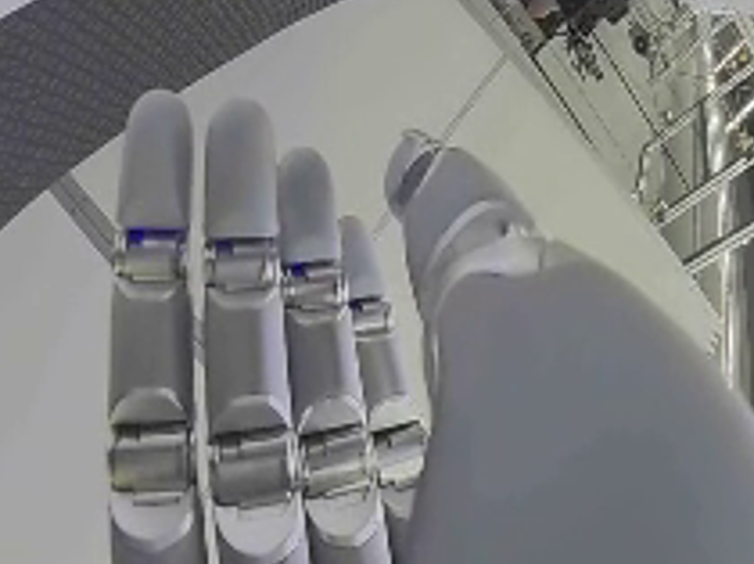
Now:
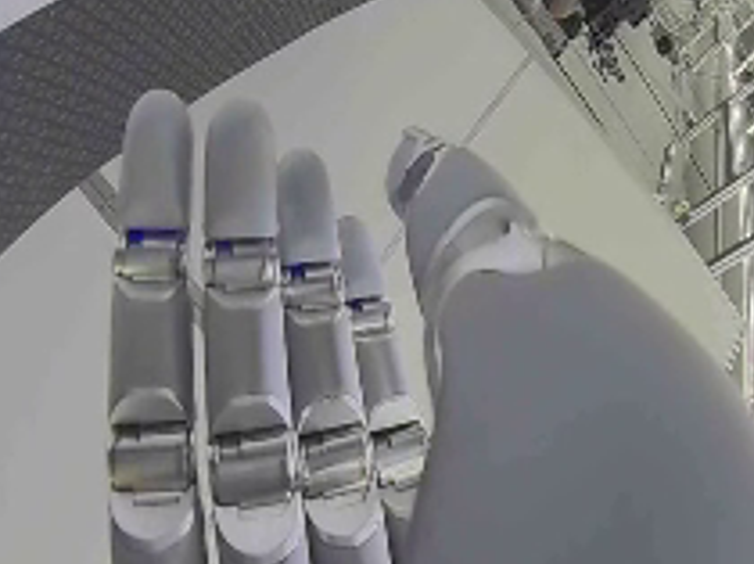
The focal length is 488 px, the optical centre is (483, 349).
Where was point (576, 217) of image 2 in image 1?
[551, 217]
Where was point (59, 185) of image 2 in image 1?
[18, 196]
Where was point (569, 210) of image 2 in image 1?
[552, 209]
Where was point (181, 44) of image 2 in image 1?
[139, 52]
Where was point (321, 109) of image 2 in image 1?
[294, 110]
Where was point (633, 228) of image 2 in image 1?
[609, 227]
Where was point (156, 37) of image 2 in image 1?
[112, 46]
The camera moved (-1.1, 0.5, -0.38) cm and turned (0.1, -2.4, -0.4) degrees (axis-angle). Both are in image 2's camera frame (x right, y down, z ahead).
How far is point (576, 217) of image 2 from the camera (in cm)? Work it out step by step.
Same point in image 1: (551, 217)
Lens distortion: too large to triangulate
Depth ≈ 133.4 cm
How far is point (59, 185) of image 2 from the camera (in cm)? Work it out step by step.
Same point in image 1: (18, 196)
Lens distortion: too large to triangulate
Depth ≈ 21.0 cm
